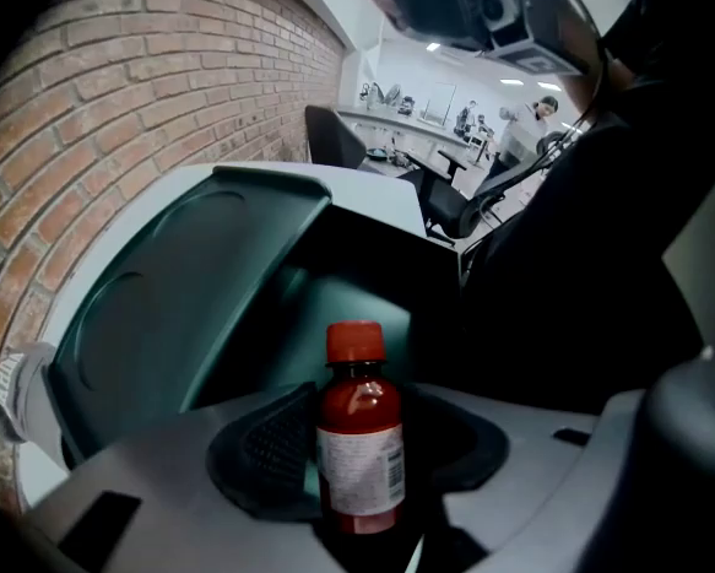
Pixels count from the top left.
Is the spot at pixel (375, 158) further back in the scene than the spot at pixel (320, 292)? (Y/N) Answer: Y
Okay, the spot at pixel (502, 183) versus the spot at pixel (429, 222): which one's closer to the camera? Answer: spot at pixel (502, 183)
The spot at pixel (334, 432) is how far from the camera (centimetres)? Digits only. Answer: 7
Give me the range from the camera to the spot at pixel (313, 130). Report lengths in centimetres. Digits only. Answer: 77
From where this photo was taken, how far away is the spot at pixel (394, 217) (centimetres)? Digits only. Answer: 26
How far would I have to move to get from the spot at pixel (429, 222) to the spot at pixel (502, 183) in a straight line (centimetres)? Digits only. Answer: 48
